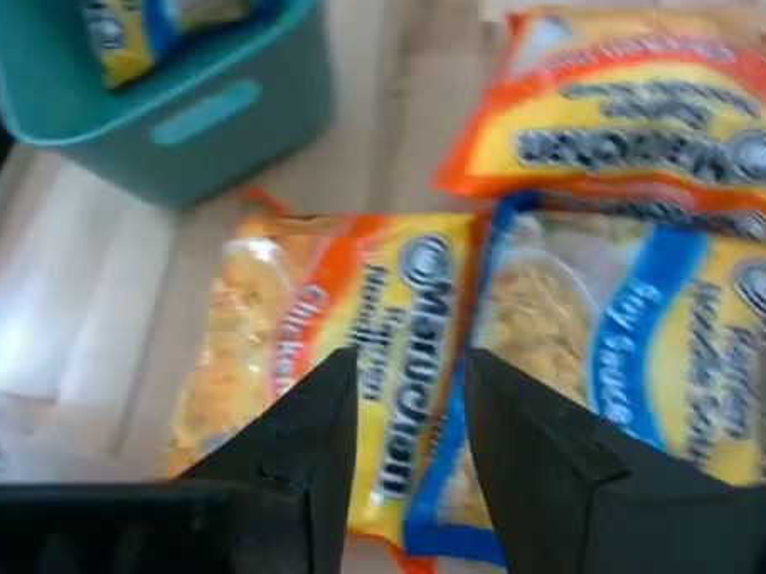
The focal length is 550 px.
Operator: With x growing to the right, is centre_x minus the teal tub at <172, 135>'s x less than zero?
Robot: no
Operator: Which edge of the image, right or left, is the gripper closer to than the dangling packet at <650, 110> is?
Robot: left
